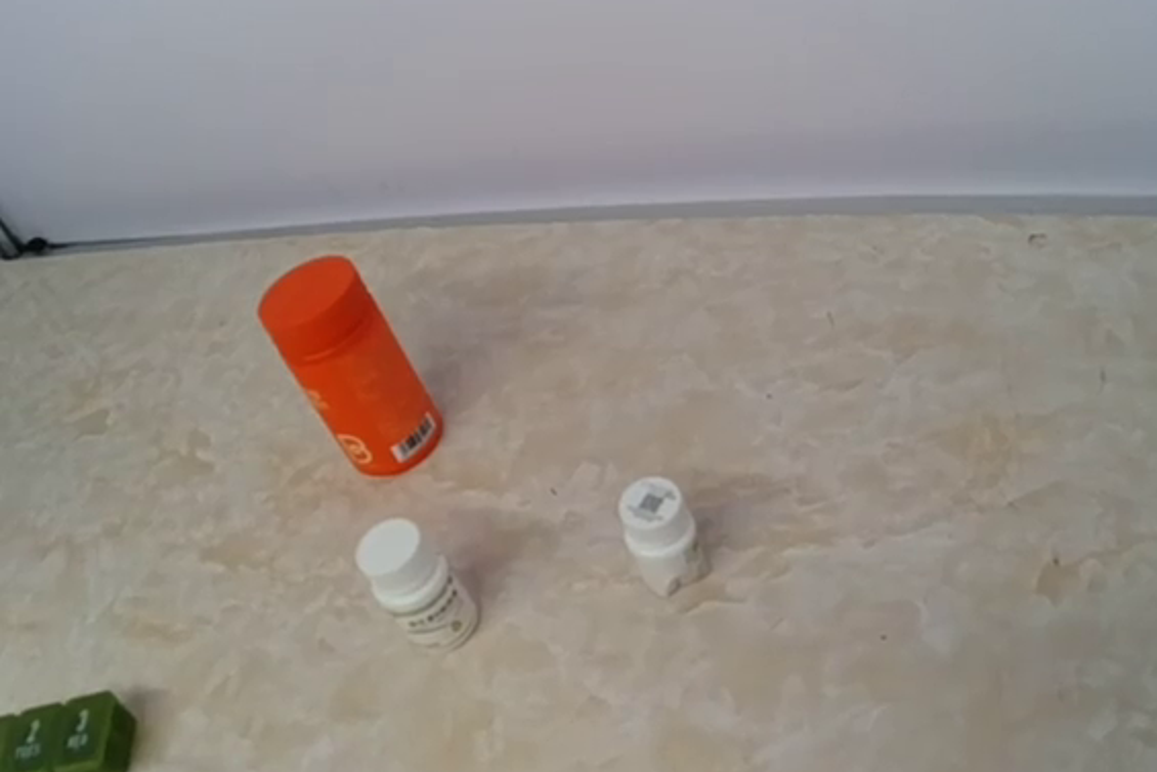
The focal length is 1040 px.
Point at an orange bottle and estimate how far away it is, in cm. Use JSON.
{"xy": [334, 338], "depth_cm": 46.8}
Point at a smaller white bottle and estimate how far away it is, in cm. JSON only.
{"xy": [412, 578], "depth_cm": 41.3}
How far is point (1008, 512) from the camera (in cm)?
41.8
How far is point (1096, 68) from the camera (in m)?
0.504
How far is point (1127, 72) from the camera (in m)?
0.498
